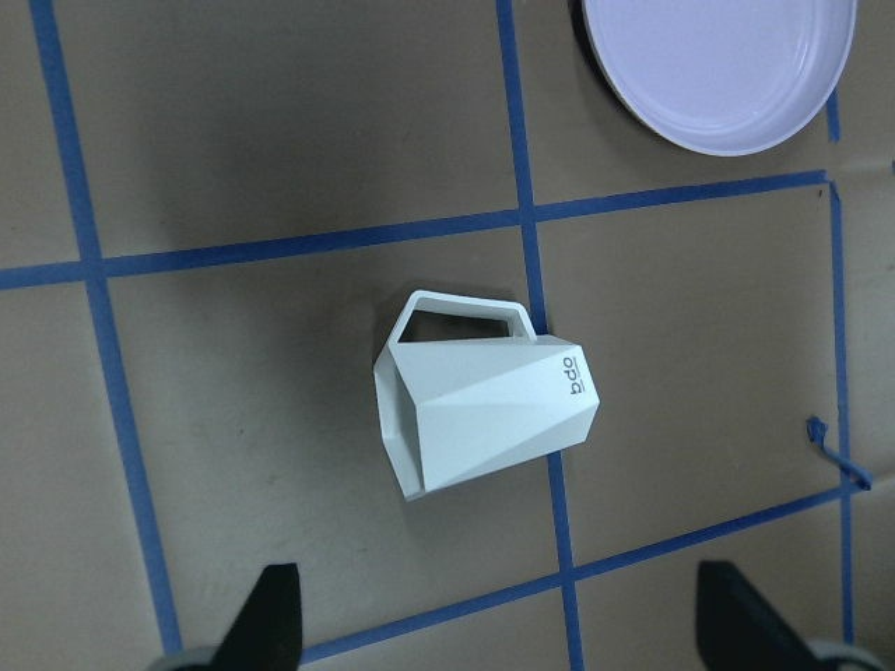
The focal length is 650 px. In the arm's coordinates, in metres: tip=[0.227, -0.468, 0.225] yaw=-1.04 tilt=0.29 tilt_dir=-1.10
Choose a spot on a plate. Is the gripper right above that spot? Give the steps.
Plate: pixel (725, 76)
Spot straight below the gripper: (362, 393)
Offset right in the image ≈ 0.240 m
Offset up in the image ≈ 0.193 m
Image right, in the arm's axes = (cos(yaw), sin(yaw)) = (cos(-1.04), sin(-1.04)) = (0.506, -0.862)
Image up, in the arm's axes = (-sin(yaw), cos(yaw)) = (0.862, 0.506)
Move = offset right × image right + offset up × image up = 0.240 × (0.506, -0.862) + 0.193 × (0.862, 0.506) = (0.288, -0.109) m
Target = tip + move = (0.227, -0.468) + (0.288, -0.109) = (0.515, -0.577) m
Length of the move = √(0.288² + (-0.109)²) = 0.308 m
Lined up (within 0.02 m)? 0.308 ≥ 0.02, so no
